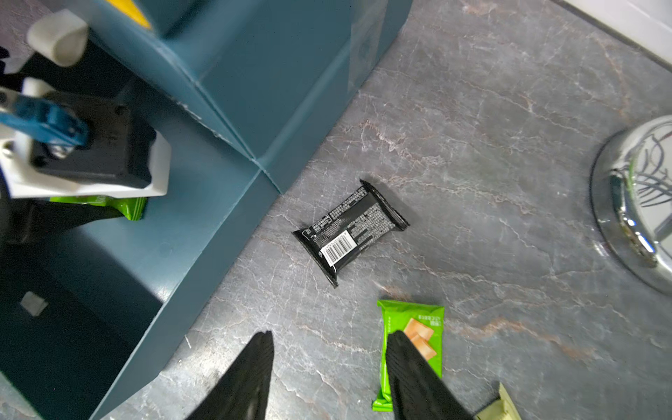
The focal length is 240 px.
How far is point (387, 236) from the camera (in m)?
0.204
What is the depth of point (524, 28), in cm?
23.8
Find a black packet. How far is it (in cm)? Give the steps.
Pixel: (365, 216)
Opposite edges: (314, 259), (387, 202)
Span in the image = sqrt((387 - 314)^2 + (259 - 202)^2) = 93 px
Actual span: about 7.4 cm
Distance = focal length * actual span / span in the image = 240 * 7.4 / 93 = 19.1 cm
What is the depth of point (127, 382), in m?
0.146
